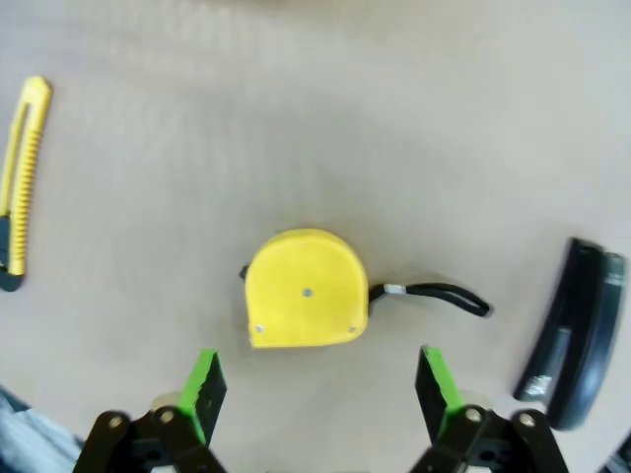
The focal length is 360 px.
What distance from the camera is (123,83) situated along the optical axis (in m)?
0.16

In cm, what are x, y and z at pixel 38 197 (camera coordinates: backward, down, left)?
(-17.3, -3.0, 17.1)

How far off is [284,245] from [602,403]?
1.050ft

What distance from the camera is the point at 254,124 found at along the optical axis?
0.17m

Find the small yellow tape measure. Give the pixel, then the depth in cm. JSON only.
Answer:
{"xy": [306, 292], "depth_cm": 16.7}

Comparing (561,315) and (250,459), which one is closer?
(561,315)

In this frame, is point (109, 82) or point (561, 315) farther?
point (561, 315)

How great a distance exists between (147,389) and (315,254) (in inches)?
5.94

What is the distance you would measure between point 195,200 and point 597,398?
35.5 centimetres

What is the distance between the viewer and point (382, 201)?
17.9 cm

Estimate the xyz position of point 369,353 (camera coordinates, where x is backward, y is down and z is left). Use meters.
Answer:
(-0.200, 0.063, -0.031)

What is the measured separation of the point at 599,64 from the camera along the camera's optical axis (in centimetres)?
15.7

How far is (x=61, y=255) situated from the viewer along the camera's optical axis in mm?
183

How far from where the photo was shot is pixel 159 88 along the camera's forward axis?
16.2cm

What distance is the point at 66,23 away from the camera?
147mm

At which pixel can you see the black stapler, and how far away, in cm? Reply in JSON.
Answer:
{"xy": [571, 334], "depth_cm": 17.1}

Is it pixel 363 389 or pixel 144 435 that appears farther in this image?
pixel 363 389

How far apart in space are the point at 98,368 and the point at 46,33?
0.22m

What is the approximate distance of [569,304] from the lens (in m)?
0.18
